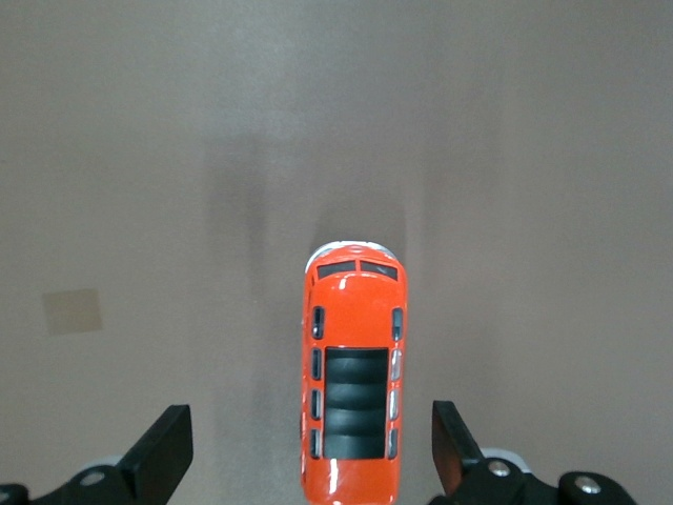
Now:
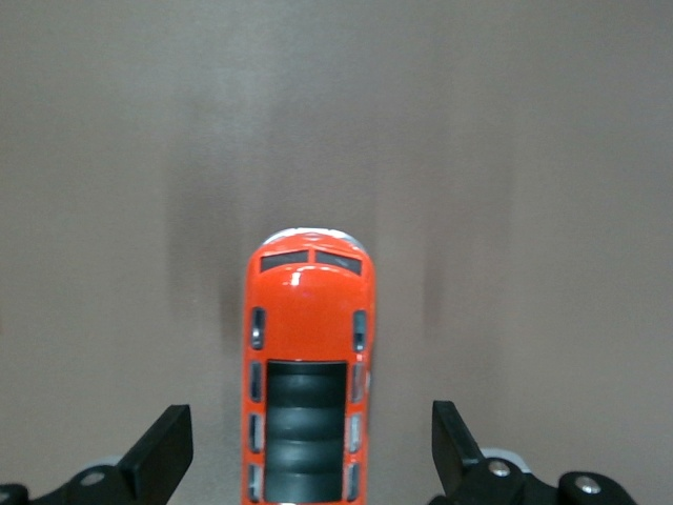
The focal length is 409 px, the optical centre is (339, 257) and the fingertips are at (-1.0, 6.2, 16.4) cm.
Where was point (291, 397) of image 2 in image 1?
[344, 375]
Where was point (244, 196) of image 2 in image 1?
[296, 213]
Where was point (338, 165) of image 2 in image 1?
[371, 187]
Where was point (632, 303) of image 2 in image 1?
[621, 302]
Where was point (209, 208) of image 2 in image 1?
[266, 224]
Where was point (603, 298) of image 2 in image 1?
[595, 297]
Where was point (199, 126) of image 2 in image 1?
[258, 158]
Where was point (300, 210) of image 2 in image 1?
[341, 224]
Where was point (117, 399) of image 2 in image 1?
[192, 381]
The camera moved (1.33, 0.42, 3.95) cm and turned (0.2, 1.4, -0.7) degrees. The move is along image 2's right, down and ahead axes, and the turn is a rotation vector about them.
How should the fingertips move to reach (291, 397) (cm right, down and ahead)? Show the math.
Match in image 1: (344, 375)
Lens distortion: small
Without the rotation = (344, 375) rotated by (-0.2, -1.4, 0.7) degrees = (333, 377)
Parallax in x = 333 - 291 = 42 px
Pixels from centre = 333 - 339 = -6 px
Depth = (focal length * move right - pixels from centre * move ahead) / parallax = (409 * 1.33 - (-6) * 3.95) / 42 = (543.97 - (-23.7)) / 42 = 567.67 / 42 = 13.5 cm
Right of the camera = (x - centre x) * depth / focal length = (291 - 339) * 13.5 / 409 = -1.6 cm
Down from the camera = (y - centre y) * depth / focal length = (397 - 257) * 13.5 / 409 = 4.6 cm
Offset = (right, down, depth) - fingertips = (-1.6, 4.6, 13.5) - (-1.0, 6.2, 16.4) = (-0.6, -1.6, -2.9) cm
Between the fingers? no
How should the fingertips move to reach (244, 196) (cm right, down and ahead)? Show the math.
Match in image 1: (296, 213)
Lens distortion: small
Without the rotation = (296, 213) rotated by (-0.2, -1.4, 0.7) degrees = (286, 214)
Parallax in x = 286 - 244 = 42 px
Pixels from centre = 286 - 339 = -53 px
Depth = (focal length * move right - pixels from centre * move ahead) / parallax = (409 * 1.33 - (-53) * 3.95) / 42 = (543.97 - (-209.35)) / 42 = 753.32 / 42 = 17.9 cm
Right of the camera = (x - centre x) * depth / focal length = (244 - 339) * 17.9 / 409 = -4.2 cm
Down from the camera = (y - centre y) * depth / focal length = (196 - 257) * 17.9 / 409 = -2.7 cm
Offset = (right, down, depth) - fingertips = (-4.2, -2.7, 17.9) - (-1.0, 6.2, 16.4) = (-3.2, -8.9, 1.5) cm
Between the fingers? no
